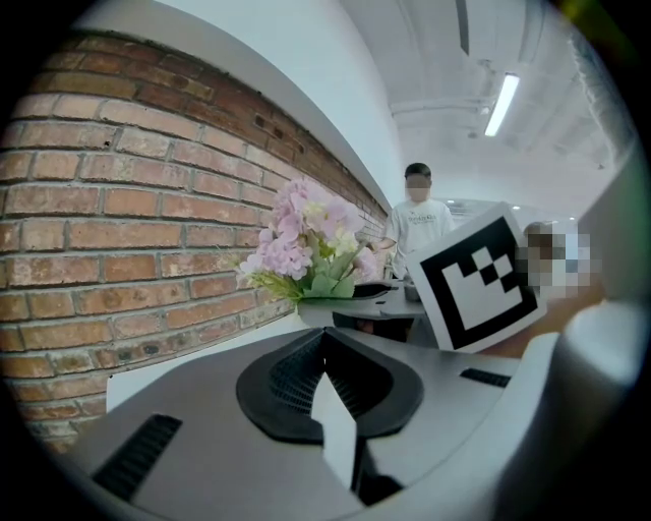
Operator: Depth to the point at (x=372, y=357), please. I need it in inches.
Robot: 2.6 in.
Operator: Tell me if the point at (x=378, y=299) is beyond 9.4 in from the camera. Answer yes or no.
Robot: No
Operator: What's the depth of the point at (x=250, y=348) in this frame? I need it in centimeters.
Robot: The camera is 7.6 cm from the point at (x=250, y=348).
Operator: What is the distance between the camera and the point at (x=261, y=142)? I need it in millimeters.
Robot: The depth is 364 mm.
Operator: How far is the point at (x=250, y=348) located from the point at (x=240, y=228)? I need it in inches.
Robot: Best guess: 14.1 in.
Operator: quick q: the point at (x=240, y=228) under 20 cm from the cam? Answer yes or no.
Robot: No
